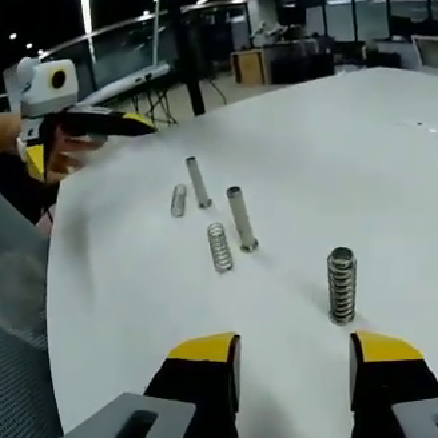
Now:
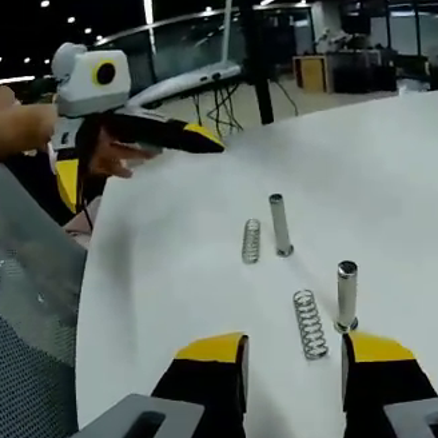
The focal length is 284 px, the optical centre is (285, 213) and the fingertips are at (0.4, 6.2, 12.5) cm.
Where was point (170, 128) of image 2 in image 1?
[112, 119]
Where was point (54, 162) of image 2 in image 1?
[24, 150]
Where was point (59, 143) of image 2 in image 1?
[26, 135]
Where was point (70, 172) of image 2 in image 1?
[40, 157]
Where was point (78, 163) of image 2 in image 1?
[43, 148]
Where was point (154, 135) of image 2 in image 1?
[101, 127]
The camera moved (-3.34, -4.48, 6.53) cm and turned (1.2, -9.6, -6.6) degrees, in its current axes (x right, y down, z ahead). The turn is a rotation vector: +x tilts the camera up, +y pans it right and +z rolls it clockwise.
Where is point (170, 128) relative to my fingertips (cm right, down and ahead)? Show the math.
In image 1: (112, 119)
Lens distortion: too large to triangulate
Depth: about 26.3 cm
Right of the camera: about -11.7 cm
Down from the camera: about -8.6 cm
From the fingertips = (right, down, depth) - fingertips = (-11.7, -8.6, 26.3) - (0.4, 6.2, 12.5) = (-12.1, -14.8, 13.8) cm
Between the fingers? no
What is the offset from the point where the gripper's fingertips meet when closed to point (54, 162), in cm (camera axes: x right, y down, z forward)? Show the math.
In image 1: (24, 150)
Lens distortion: too large to triangulate
Depth: about 16.6 cm
Right of the camera: about -18.3 cm
Down from the camera: about -4.1 cm
From the fingertips = (right, down, depth) - fingertips = (-18.3, -4.1, 16.6) - (0.4, 6.2, 12.5) = (-18.7, -10.3, 4.1) cm
Between the fingers? no
